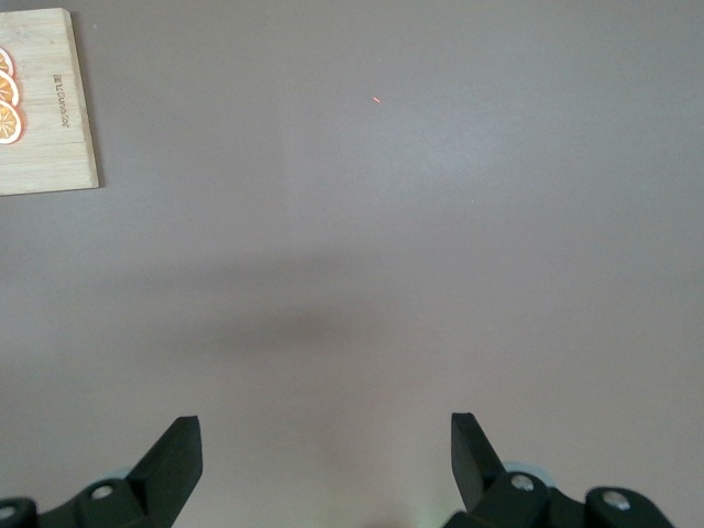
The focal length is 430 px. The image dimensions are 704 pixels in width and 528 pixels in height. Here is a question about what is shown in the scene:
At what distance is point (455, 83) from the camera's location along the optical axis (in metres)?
0.582

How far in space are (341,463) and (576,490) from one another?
38.0 cm

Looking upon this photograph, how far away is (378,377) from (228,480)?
304 millimetres

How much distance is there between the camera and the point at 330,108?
59.3cm

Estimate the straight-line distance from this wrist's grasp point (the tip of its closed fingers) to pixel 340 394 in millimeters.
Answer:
517

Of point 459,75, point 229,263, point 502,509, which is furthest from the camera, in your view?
point 229,263

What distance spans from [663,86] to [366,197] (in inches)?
16.94

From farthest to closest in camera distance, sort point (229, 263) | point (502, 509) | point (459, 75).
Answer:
point (229, 263) → point (459, 75) → point (502, 509)

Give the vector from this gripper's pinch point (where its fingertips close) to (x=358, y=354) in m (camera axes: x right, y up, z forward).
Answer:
(0.016, -0.076, 0.486)

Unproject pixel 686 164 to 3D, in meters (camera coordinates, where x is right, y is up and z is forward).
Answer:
(0.464, 0.142, 0.588)

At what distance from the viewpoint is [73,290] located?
0.646 metres

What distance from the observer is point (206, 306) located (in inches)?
25.38

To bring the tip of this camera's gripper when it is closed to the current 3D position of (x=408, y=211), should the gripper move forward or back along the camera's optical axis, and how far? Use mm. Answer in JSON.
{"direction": "forward", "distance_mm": 449}

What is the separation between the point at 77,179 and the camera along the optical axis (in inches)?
23.69

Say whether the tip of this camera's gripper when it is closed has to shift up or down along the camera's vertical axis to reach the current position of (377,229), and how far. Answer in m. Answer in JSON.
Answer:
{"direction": "up", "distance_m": 0.112}

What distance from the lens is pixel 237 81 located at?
0.590 meters

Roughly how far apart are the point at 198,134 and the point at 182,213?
0.382 feet

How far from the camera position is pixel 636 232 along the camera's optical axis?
60.6 centimetres

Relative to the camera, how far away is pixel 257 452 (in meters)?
0.682

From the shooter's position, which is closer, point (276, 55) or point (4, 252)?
point (276, 55)

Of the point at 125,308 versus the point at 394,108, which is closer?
the point at 394,108

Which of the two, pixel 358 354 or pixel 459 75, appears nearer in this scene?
pixel 459 75

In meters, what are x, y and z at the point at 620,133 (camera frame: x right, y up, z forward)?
(0.369, 0.183, 0.585)

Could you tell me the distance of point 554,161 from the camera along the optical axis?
594 millimetres

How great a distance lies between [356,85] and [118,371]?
56.6cm

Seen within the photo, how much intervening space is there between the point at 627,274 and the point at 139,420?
2.573 ft

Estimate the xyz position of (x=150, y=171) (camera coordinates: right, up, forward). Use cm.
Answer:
(-29.7, 13.7, 61.4)
